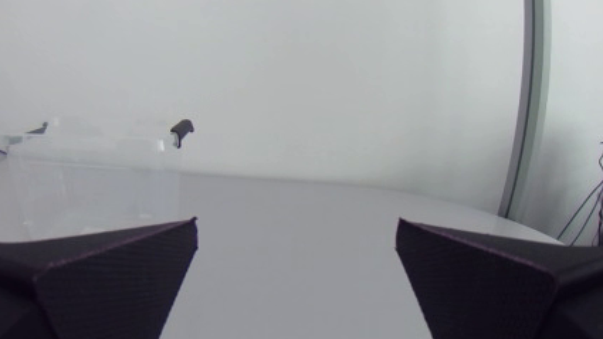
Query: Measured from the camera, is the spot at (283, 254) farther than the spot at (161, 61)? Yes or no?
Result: No.
